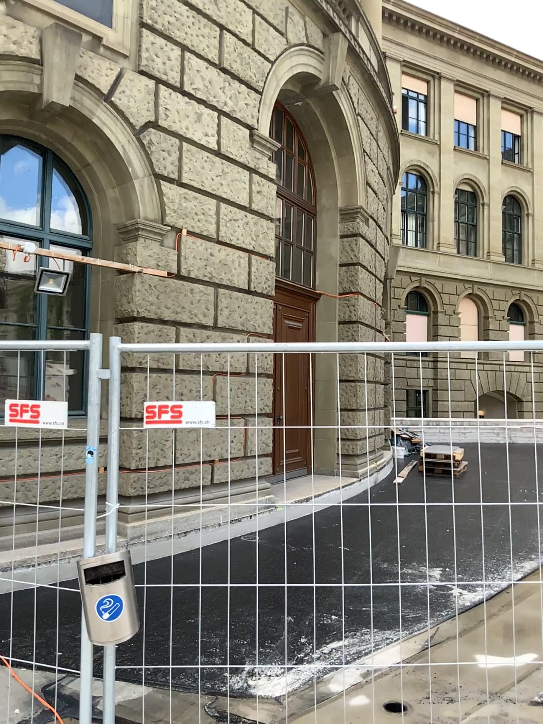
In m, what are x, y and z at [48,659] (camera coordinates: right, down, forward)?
(-1.32, 1.76, 3.56)

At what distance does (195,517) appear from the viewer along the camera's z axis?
7.46ft

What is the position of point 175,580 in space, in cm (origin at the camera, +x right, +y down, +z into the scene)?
(-37, 83, 229)

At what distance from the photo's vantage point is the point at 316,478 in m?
2.31

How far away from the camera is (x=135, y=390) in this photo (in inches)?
91.3

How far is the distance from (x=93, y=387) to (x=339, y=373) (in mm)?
920

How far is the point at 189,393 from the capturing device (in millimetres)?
2330

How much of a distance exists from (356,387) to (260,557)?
0.74m

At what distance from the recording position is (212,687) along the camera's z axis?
3367 mm

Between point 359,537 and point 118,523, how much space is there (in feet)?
2.98

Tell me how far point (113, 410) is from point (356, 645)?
273 centimetres

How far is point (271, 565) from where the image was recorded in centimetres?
229

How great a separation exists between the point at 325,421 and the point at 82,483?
37.4 inches

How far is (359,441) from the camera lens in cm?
231

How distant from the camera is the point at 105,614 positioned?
6.66 ft

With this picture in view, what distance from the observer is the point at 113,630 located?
6.74ft

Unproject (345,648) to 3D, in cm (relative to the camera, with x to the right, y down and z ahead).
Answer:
(48, 189, 397)

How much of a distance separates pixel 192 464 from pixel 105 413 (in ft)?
1.25
